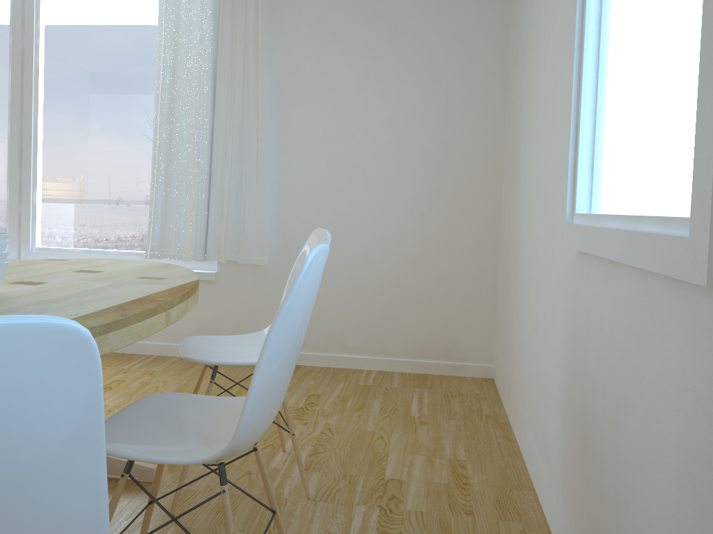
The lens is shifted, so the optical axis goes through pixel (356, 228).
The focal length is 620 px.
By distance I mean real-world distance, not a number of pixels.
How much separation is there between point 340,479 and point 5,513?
1866 millimetres

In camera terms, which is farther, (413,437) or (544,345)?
(413,437)

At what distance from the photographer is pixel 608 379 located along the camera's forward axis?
1396 millimetres

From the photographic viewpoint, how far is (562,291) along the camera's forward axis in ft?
6.24

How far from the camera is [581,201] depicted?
1651mm

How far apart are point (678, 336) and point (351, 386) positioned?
2.51m

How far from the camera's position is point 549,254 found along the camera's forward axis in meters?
2.13

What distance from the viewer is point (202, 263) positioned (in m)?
3.89

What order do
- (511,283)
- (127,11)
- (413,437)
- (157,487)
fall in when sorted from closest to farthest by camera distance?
(157,487), (413,437), (511,283), (127,11)

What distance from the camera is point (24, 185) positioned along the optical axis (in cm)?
401

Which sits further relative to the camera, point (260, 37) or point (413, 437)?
point (260, 37)

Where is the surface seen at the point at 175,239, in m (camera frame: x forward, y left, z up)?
(3.71, 1.09, -0.07)

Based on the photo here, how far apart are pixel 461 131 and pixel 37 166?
107 inches

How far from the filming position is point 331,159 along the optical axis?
371cm

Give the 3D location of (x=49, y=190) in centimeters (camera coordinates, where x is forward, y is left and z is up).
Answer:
(402, 200, 25)

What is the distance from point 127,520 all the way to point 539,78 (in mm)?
2150

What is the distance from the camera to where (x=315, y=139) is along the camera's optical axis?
12.2 ft

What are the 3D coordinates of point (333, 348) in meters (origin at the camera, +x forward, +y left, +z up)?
(3.74, 0.14, -0.73)

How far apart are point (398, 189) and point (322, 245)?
2331 mm

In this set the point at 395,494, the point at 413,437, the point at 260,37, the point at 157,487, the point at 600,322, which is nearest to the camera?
the point at 600,322

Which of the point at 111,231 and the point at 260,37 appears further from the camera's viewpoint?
the point at 111,231

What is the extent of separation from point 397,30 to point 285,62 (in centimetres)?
70

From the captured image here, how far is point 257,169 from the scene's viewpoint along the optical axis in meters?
3.70
